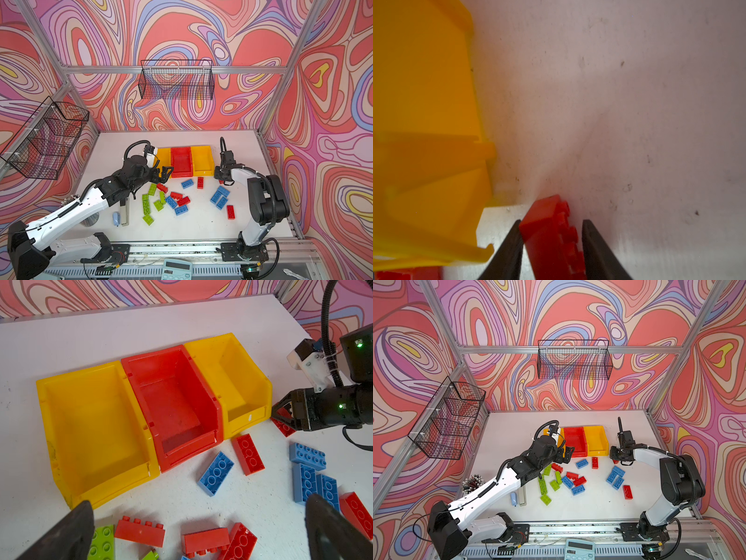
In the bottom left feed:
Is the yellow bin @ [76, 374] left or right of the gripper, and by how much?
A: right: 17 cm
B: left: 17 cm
B
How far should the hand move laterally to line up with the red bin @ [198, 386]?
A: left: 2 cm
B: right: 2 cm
B
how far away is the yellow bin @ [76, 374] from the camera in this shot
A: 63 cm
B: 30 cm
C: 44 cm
B
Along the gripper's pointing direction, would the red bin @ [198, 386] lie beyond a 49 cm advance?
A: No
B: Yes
A
